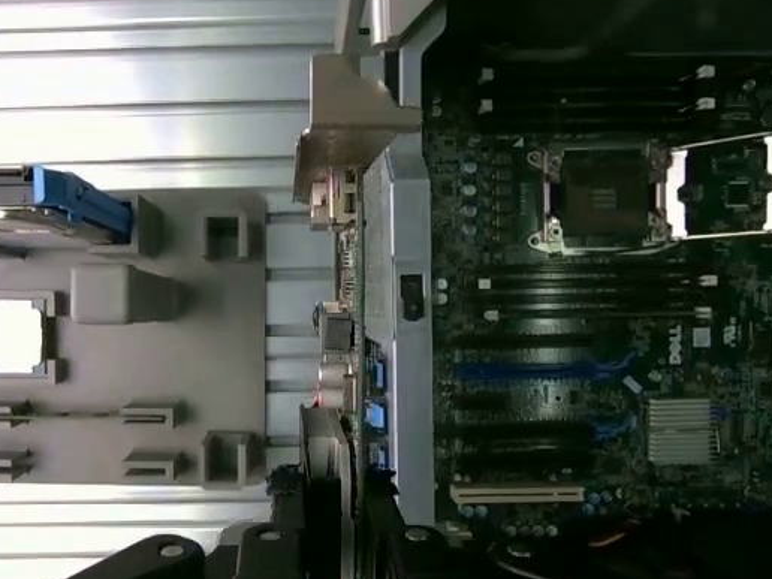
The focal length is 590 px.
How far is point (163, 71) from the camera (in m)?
0.411
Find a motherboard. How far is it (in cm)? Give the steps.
Position in the image: (608, 373)
Opposite edges: (601, 67), (604, 516)
Apparent span = √((604 − 601)² + (516 − 67)²) = 449 px
Real span ≈ 29.7 cm
Depth = focal length × real span / apparent span = 590 × 29.7 / 449 = 39.0 cm
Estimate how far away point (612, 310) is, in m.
0.389
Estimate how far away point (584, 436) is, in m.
0.392
